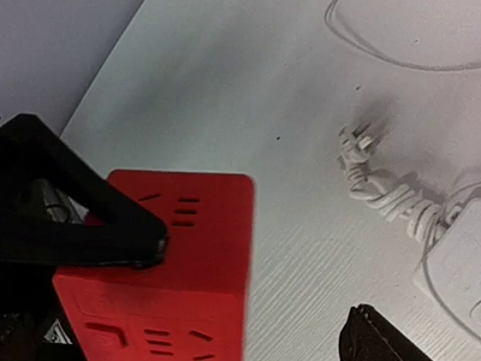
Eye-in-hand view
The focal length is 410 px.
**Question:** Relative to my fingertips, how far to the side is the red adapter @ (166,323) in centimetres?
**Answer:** 0.7 cm to the left.

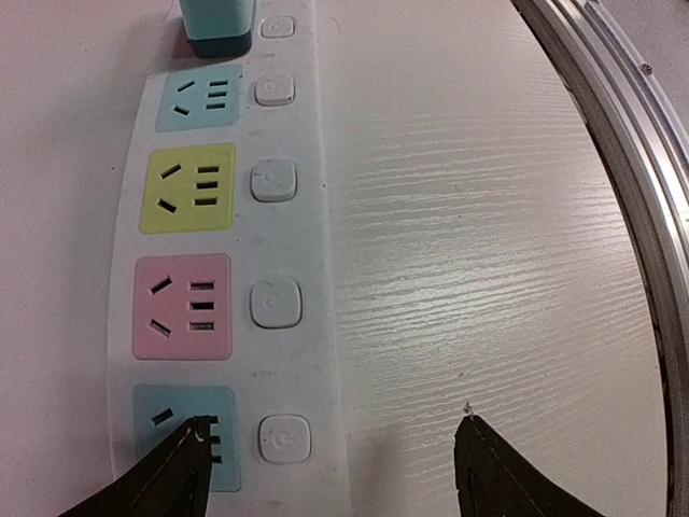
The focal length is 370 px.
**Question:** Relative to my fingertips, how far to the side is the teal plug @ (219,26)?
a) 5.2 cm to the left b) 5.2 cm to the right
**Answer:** a)

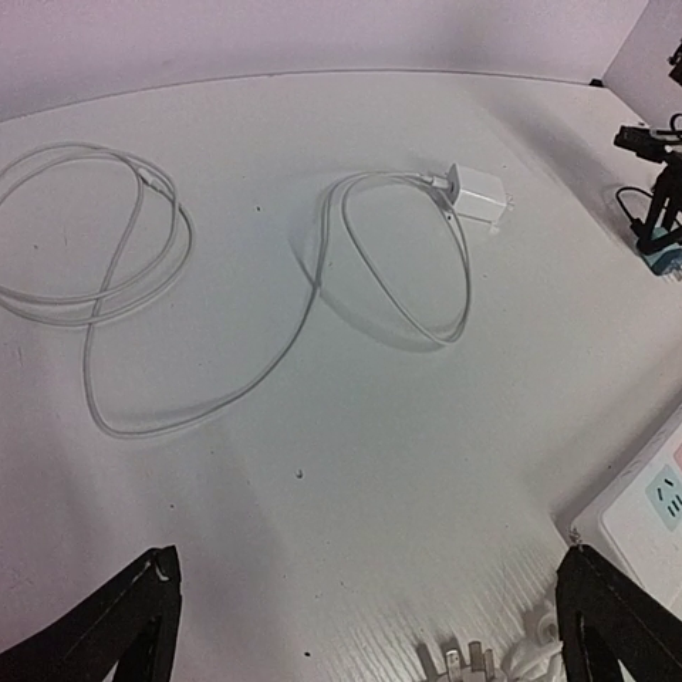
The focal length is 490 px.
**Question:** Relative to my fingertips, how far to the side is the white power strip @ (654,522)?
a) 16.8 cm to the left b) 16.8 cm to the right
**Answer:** b)

